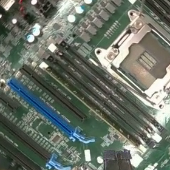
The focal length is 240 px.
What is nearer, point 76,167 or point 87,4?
point 87,4

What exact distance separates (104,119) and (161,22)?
128mm

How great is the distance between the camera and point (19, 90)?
0.263 meters

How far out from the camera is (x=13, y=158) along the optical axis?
27.5cm

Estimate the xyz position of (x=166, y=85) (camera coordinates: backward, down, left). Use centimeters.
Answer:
(-26.3, 0.1, -9.1)

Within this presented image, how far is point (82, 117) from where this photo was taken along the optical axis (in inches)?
10.41

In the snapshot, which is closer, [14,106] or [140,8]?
[140,8]

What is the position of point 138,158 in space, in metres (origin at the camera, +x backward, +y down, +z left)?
(-0.277, 0.086, -0.063)

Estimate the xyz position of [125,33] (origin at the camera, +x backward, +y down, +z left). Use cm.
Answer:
(-25.8, -5.6, -4.4)

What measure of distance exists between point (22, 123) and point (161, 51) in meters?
0.178

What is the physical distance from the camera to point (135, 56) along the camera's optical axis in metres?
0.262

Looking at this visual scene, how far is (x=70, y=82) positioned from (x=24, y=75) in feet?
0.173

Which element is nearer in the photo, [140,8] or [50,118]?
[140,8]

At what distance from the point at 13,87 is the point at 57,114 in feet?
0.186

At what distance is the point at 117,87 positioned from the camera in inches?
10.45

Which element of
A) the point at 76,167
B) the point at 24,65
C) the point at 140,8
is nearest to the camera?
the point at 140,8

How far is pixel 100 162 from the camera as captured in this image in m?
0.279

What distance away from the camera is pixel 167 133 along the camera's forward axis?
27.3 centimetres

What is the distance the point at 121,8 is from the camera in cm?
26.0

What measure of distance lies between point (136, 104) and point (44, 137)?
11.2cm

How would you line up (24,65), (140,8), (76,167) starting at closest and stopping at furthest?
(140,8) → (24,65) → (76,167)

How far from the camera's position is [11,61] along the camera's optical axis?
0.271 meters

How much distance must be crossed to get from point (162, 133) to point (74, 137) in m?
0.100
